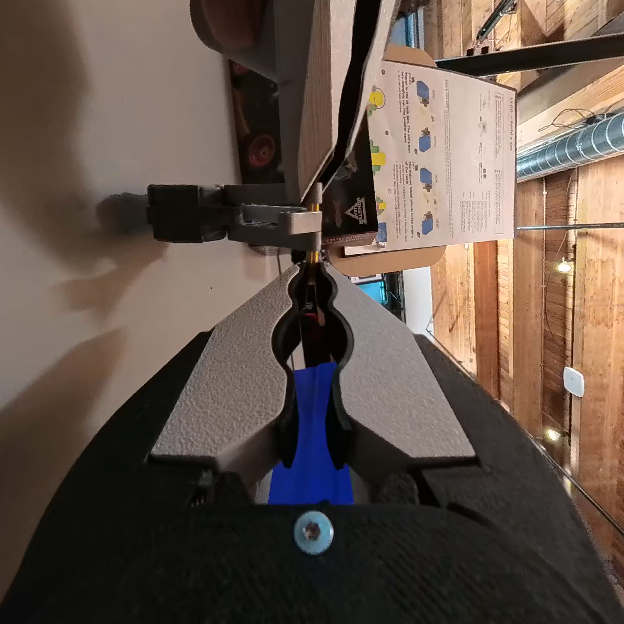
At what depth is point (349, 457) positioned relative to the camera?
78mm

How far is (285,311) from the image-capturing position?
0.339ft

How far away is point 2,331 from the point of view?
0.089 m

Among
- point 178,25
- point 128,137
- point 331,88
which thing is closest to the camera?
point 331,88

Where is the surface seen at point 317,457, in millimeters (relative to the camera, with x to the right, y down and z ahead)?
(5, 125, 294)

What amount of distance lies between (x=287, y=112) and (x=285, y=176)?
22 millimetres

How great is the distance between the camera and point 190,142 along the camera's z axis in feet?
0.749

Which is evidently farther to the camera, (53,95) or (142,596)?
(53,95)

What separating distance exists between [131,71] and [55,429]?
16.6 cm

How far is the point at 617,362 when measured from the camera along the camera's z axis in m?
3.194

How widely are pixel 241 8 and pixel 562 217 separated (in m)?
4.791

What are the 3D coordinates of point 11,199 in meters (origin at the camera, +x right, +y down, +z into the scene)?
(-0.086, -0.032, 0.095)

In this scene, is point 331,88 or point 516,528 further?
point 331,88

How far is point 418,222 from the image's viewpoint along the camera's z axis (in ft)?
1.804

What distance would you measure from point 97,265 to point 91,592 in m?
0.111

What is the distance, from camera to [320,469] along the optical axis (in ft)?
0.914

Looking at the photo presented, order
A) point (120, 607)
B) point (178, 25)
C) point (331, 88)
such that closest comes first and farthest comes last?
point (120, 607) → point (331, 88) → point (178, 25)

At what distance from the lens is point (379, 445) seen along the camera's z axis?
6.7cm

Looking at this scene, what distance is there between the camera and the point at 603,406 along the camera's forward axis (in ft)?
10.843

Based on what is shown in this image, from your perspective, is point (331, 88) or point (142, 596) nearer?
point (142, 596)

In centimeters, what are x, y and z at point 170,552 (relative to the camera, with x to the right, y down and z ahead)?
(-2.0, 3.4, 4.9)

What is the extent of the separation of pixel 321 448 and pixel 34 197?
10.80 inches
